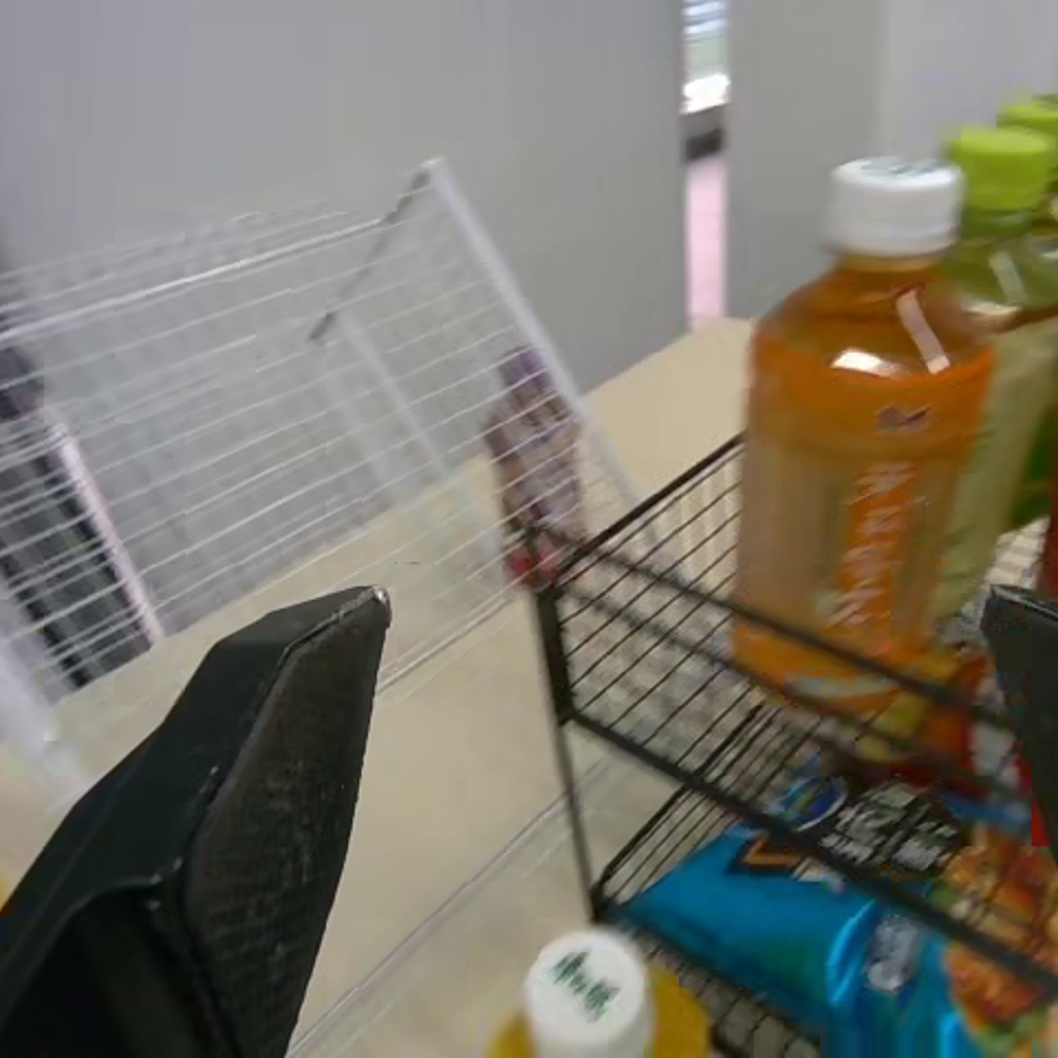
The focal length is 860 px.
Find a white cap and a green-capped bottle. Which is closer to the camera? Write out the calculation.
White cap: pixel (895, 208), depth: about 19.0 cm
Green-capped bottle: pixel (1017, 292), depth: about 23.7 cm
Compare the depths: 19.0 < 23.7
Answer: white cap
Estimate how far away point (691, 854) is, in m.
0.366
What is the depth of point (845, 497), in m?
0.213
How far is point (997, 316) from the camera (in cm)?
23.5
